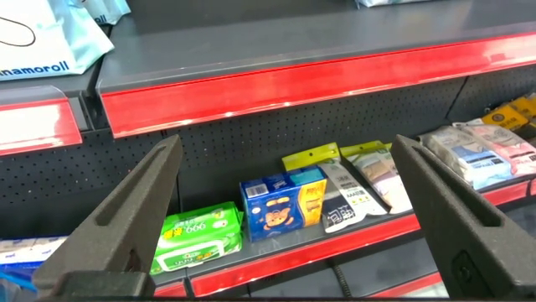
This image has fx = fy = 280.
<question>If the green wipes pack at <199, 235> stays put and the light blue printed pack at <54, 41> is nudged so they separate, which way is the light blue printed pack at <54, 41> nudged, left or right, as the camera sees it?</question>
<answer>left</answer>
<question>A gripper sweeps horizontally across the image from the left edge to the right edge. Which does it pass first, the light blue printed pack at <54, 41> or the green wipes pack at <199, 235>?</question>
<answer>the light blue printed pack</answer>
<question>With image rows numbered from the top starting at zero, is the row number of the green wipes pack at <199, 235> smaller than that of the light blue printed pack at <54, 41>?</question>
<answer>no</answer>
<question>Would the camera flash's light be stronger by the time it reached the light blue printed pack at <54, 41> than at the green wipes pack at <199, 235>?</question>
<answer>yes</answer>
